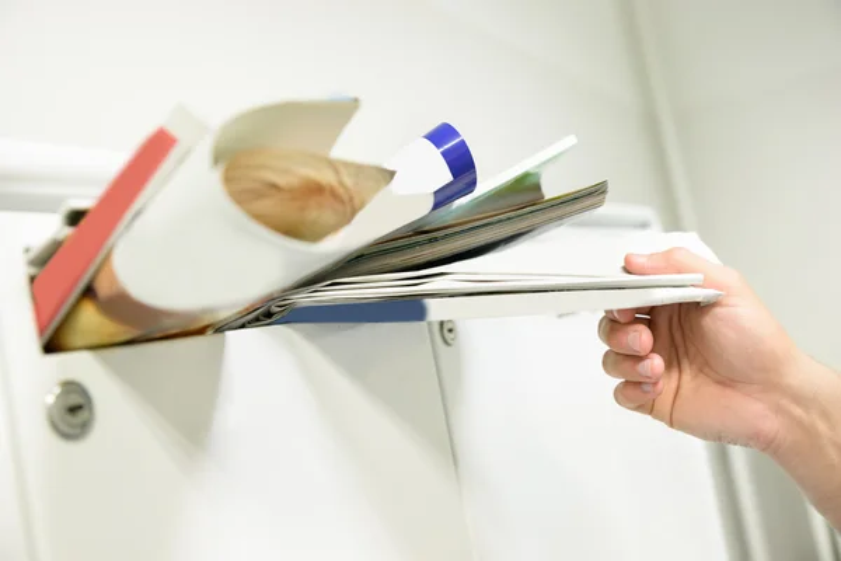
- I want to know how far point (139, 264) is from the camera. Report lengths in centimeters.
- That's 41.5 cm.
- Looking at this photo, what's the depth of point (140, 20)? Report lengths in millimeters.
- Approximately 679 mm.
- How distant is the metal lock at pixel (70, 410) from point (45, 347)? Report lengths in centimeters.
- Looks like 2.8 cm.
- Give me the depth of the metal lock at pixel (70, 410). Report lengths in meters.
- It's about 0.464 m away.
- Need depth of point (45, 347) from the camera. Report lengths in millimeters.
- Its depth is about 467 mm.
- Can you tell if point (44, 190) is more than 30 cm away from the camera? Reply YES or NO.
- YES
